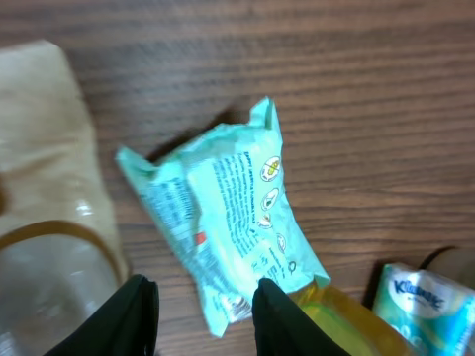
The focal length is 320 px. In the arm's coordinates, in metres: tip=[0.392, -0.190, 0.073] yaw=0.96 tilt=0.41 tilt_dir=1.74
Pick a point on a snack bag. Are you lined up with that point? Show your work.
Snack bag: at (212, 191)
Going straight down, the gripper lands at: (161, 225)
Error right in the image ~ 0.022 m
Error up in the image ~ 0.018 m
Image right, in the arm's axes = (cos(yaw), sin(yaw)) = (cos(0.96), sin(0.96)) = (0.574, 0.819)
Image up, in the arm's axes = (-sin(yaw), cos(yaw)) = (-0.819, 0.574)
Move = error right * image right + error up * image up = 0.022 * (0.574, 0.819) + 0.018 * (-0.819, 0.574) = (-0.002, 0.028) m
New position = tip + move = (0.392, -0.190) + (-0.002, 0.028) = (0.390, -0.162) m
Length of the move = sqrt((-0.002)**2 + 0.028**2) = 0.028 m
Lined up (within 0.02 m)? 0.028 >= 0.02, so no
